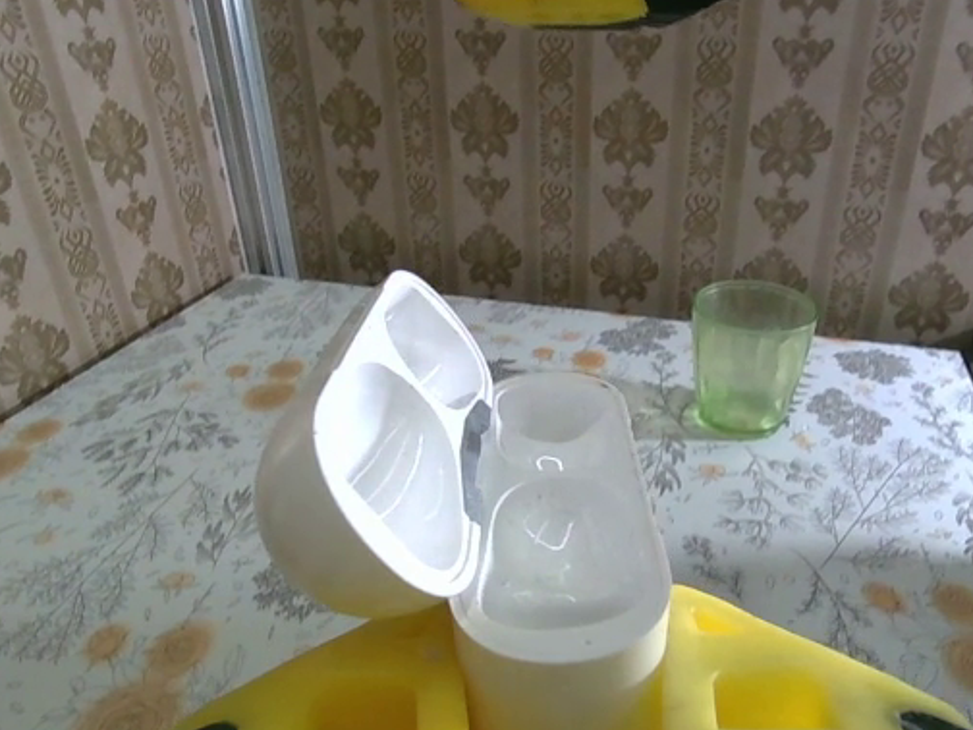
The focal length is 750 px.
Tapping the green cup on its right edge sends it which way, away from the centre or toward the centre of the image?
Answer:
Toward the centre
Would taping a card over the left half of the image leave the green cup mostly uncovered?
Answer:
Yes
